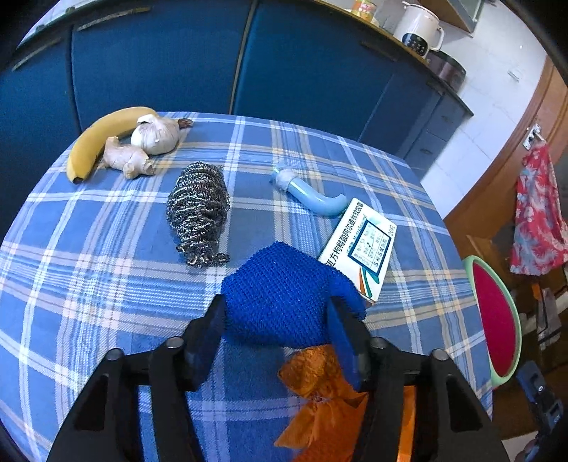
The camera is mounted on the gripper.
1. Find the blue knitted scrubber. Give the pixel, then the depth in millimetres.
(284, 299), 106 millimetres
